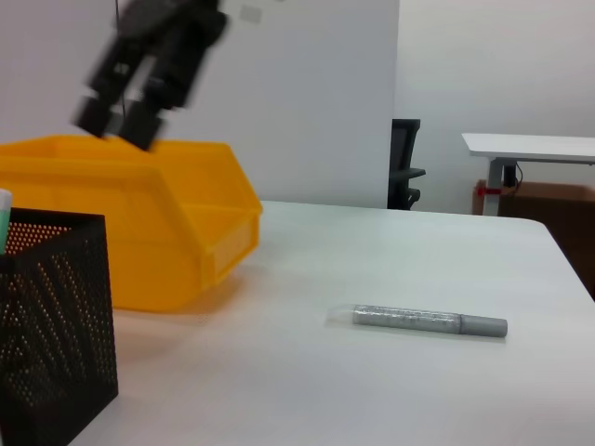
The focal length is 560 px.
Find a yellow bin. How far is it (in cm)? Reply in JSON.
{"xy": [131, 218], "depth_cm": 42.1}
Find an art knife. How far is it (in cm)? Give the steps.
Position in the image: (428, 321)
Edges: (331, 312), (507, 328)
Apparent size = sqrt((507 - 331)^2 + (328 - 312)^2) = 177 px
Actual size: about 13.1 cm
Distance from the camera = focal length * actual size / apparent size = 560 * 13.1 / 177 = 41.4 cm
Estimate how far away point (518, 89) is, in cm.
256.3
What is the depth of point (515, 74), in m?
2.549
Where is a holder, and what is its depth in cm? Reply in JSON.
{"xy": [51, 317], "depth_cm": 27.0}
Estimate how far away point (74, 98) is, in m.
0.755
